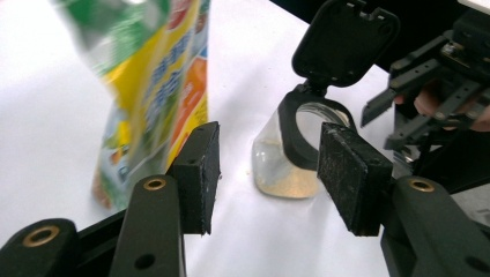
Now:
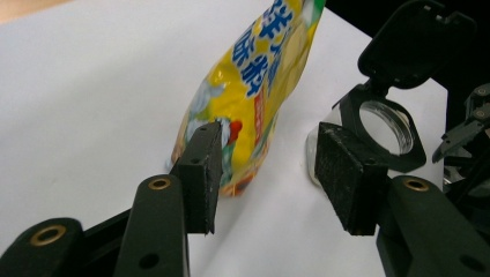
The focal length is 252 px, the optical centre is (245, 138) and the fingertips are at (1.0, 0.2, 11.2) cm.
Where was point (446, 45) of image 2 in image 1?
[375, 41]
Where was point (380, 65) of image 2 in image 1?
[315, 64]
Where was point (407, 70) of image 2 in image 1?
[343, 68]
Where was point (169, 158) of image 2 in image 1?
[90, 190]
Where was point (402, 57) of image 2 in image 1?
[335, 55]
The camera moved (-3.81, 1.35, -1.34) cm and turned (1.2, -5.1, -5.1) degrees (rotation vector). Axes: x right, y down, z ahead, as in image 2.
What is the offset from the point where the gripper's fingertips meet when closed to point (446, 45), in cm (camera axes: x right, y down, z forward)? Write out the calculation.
In image 1: (375, 41)
Lens distortion: small
Corrected for the turn = (375, 41) rotated by (-1.2, 5.1, 5.1) degrees = (412, 55)
Shift in x = 412 - 446 = -34 px
Pixels from centre = 412 - 245 = 167 px
Depth = (focal length * move right - pixels from centre * move ahead) / shift = (252 * (-3.81) - 167 * (-1.34)) / (-34) = (-960.12 - (-223.78)) / (-34) = -736.34 / (-34) = 21.7 cm
Right of the camera ~ 17.6 cm
Down from the camera ~ -8.1 cm
Offset = (right, down, depth) - fingertips = (17.6, -8.1, 21.7) - (1.0, 0.2, 11.2) = (16.6, -8.3, 10.5) cm
Between the fingers? no
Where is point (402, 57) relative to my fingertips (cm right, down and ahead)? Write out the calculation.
In image 1: (335, 55)
Lens distortion: small
Corrected for the turn = (335, 55) rotated by (-1.2, 5.1, 5.1) degrees = (368, 67)
Shift in x = 368 - 402 = -34 px
Pixels from centre = 368 - 245 = 123 px
Depth = (focal length * move right - pixels from centre * move ahead) / shift = (252 * (-3.81) - 123 * (-1.34)) / (-34) = (-960.12 - (-164.82)) / (-34) = -795.3 / (-34) = 23.4 cm
Right of the camera ~ 14.8 cm
Down from the camera ~ -7.7 cm
Offset = (right, down, depth) - fingertips = (14.8, -7.7, 23.4) - (1.0, 0.2, 11.2) = (13.8, -7.9, 12.2) cm
Between the fingers? no
